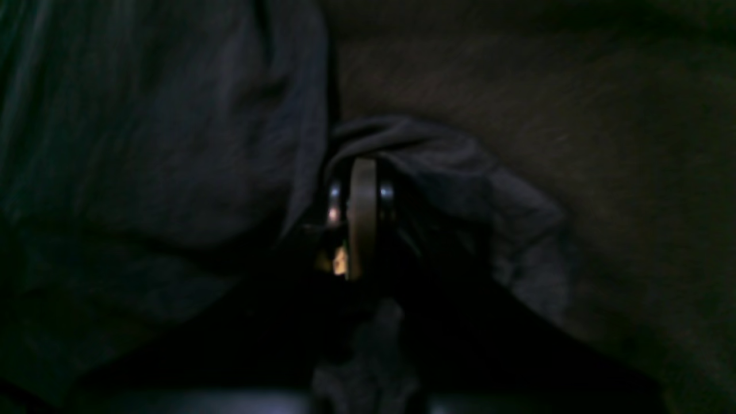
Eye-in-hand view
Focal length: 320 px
How far into the scene is the T-shirt at x=144, y=144, counting from the camera? 12.0 centimetres
How far into the scene is the spot at x=418, y=108, counting from the camera? 11.4 centimetres
How far into the scene is the darker cloth at x=546, y=86, counting from the camera? 10.9 centimetres
How far into the scene is the spot at x=709, y=112, counting from the camera? 10.6 centimetres
